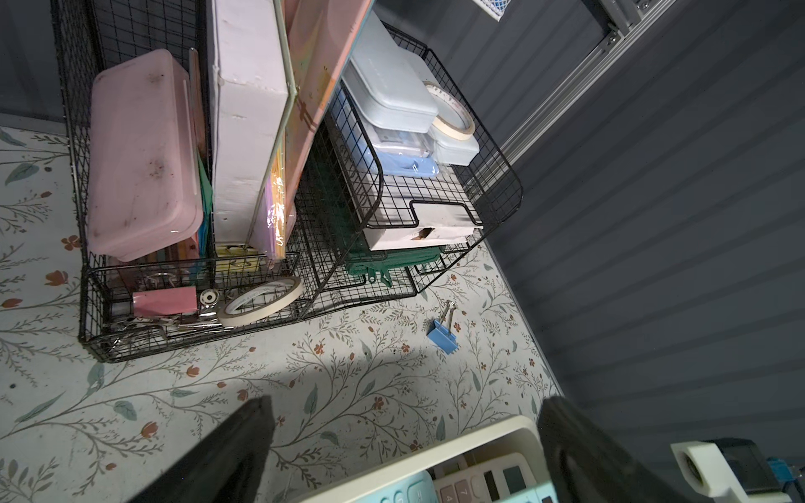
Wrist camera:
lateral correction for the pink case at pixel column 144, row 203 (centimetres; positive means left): +22
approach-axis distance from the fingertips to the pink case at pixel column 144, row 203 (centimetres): 17
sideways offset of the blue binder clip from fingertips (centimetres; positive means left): -6
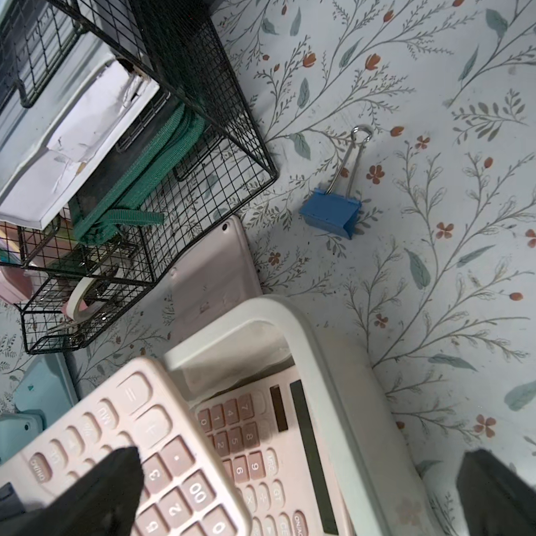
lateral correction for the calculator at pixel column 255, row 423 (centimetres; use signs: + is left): +4
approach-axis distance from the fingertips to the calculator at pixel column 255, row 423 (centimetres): 13
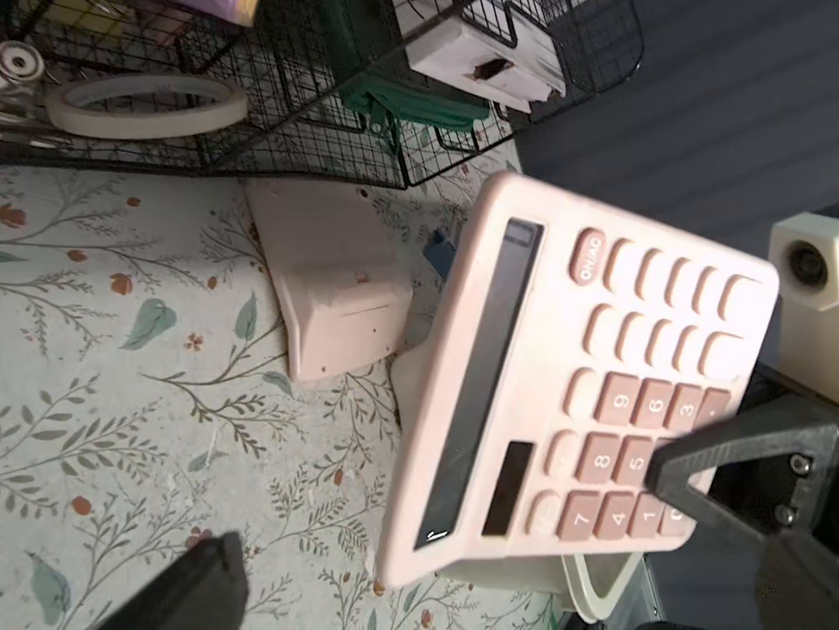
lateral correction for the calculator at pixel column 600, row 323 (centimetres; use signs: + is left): -3
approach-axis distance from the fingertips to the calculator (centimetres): 8
